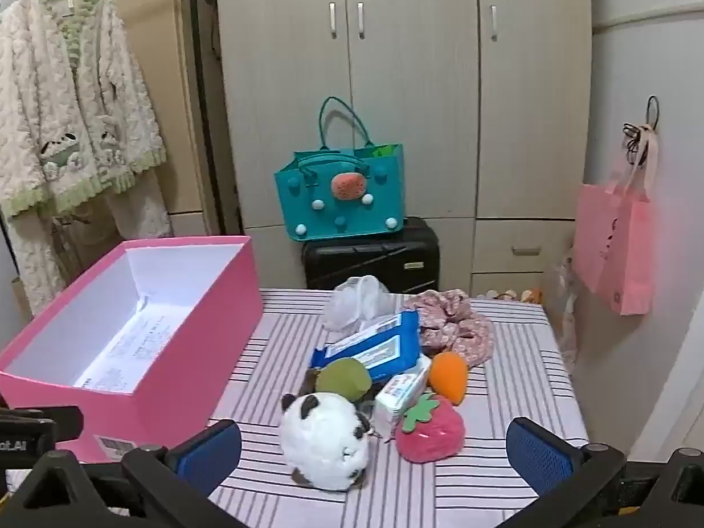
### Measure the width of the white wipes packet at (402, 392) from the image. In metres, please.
0.031

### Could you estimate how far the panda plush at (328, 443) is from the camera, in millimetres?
298

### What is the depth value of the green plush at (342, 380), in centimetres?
35.7

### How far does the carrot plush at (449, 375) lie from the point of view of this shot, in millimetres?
398

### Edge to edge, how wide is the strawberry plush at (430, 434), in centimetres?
5.5

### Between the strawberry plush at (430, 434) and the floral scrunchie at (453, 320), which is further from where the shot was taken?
floral scrunchie

